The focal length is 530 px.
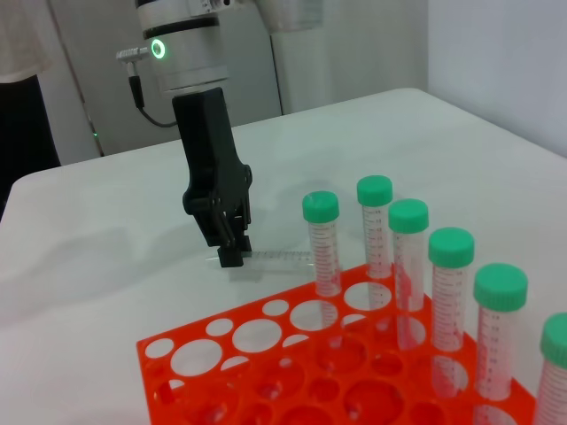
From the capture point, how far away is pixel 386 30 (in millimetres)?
1077

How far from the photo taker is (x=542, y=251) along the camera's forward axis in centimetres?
46.4

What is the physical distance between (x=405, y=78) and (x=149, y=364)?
2.872ft

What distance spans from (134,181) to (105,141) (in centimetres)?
171.3

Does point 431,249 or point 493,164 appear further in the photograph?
point 493,164

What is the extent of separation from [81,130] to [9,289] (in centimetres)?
183.3

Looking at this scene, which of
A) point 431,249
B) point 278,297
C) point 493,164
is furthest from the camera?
point 493,164

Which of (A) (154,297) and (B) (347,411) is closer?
(B) (347,411)

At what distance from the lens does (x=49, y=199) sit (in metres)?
0.656

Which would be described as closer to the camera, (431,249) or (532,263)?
(431,249)

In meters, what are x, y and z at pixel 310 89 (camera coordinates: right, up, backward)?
(0.064, 0.377, -1.633)

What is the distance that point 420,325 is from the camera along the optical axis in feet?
1.046

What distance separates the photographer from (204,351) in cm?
40.0

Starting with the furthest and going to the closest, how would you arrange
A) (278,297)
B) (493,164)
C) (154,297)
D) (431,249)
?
(493,164)
(154,297)
(278,297)
(431,249)

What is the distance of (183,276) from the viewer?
1.600 feet

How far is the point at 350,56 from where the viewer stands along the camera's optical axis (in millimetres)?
1278

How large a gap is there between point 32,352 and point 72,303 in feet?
0.194

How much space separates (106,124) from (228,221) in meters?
1.939

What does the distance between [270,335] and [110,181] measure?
0.374 m

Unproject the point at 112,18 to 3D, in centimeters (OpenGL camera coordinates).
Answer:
(-65.5, 72.3, -199.9)

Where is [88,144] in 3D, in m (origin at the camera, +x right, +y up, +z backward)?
(-0.832, 0.286, -2.233)

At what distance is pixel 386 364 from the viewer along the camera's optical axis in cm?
30.5

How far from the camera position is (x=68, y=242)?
0.563m
